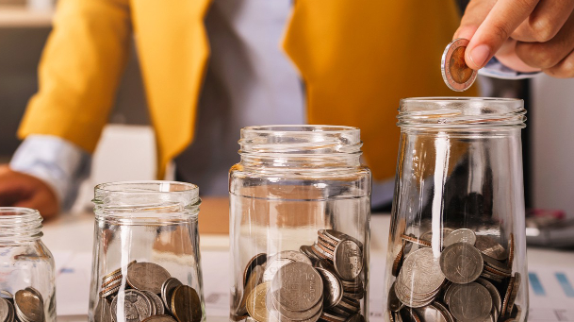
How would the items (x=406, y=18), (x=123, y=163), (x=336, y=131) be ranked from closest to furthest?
(x=336, y=131) < (x=406, y=18) < (x=123, y=163)

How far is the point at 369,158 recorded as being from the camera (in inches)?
50.7

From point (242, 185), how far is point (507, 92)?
1.42 m

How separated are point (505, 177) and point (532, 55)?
0.19m

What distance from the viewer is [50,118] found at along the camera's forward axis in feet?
4.07

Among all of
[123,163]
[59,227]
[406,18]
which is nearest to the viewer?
[59,227]

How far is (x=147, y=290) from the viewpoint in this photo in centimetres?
47

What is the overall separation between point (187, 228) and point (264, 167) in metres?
0.07

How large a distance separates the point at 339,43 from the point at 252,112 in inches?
9.9

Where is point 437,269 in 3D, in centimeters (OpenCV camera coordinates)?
(10, 7, 46)

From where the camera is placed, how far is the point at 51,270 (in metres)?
0.51

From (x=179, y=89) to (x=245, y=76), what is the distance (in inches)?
5.4

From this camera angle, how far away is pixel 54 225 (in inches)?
41.9

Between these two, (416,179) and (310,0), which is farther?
(310,0)

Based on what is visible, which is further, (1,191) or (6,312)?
(1,191)

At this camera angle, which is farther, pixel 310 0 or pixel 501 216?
pixel 310 0

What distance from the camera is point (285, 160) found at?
1.57 feet

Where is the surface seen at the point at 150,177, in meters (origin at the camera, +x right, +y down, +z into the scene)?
(-0.40, 0.05, 2.02)

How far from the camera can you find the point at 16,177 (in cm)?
108

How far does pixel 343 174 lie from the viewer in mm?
482

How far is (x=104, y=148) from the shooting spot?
200 centimetres

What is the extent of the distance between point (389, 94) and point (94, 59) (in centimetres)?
57

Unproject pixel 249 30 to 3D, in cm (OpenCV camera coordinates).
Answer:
(-7, -25, 134)
